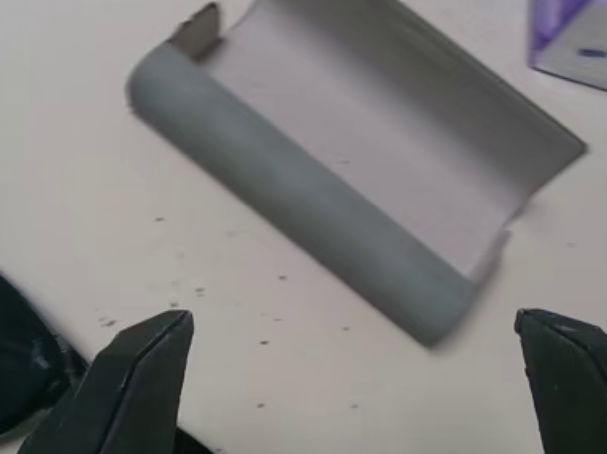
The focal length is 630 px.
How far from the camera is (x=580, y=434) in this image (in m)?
0.095

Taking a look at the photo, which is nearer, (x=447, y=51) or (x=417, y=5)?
(x=447, y=51)

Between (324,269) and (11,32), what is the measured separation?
0.160m

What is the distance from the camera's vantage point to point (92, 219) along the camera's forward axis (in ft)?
0.764

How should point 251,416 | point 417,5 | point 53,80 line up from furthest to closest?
point 417,5 > point 53,80 > point 251,416

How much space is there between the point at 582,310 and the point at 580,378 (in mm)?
186

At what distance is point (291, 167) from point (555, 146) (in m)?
0.101

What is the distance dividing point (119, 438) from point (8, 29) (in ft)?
0.748

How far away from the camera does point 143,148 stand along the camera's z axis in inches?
9.90

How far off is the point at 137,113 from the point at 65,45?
0.143ft

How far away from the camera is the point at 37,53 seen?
0.258 metres

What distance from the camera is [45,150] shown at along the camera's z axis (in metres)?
0.241

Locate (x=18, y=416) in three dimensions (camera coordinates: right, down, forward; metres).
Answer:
(-0.089, 0.059, 0.189)

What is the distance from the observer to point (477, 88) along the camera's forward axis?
248mm

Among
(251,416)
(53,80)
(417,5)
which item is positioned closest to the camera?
(251,416)

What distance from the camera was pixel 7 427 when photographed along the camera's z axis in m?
0.188

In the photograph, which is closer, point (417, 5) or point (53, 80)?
point (53, 80)

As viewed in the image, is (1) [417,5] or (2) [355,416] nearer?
(2) [355,416]

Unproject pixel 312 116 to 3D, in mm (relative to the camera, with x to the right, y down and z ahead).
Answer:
(4, -47, 276)

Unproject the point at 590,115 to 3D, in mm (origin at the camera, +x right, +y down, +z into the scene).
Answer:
(142, -55, 318)

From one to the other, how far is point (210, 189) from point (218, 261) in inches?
1.21

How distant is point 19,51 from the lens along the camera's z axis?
0.257 meters

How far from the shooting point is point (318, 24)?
282 mm
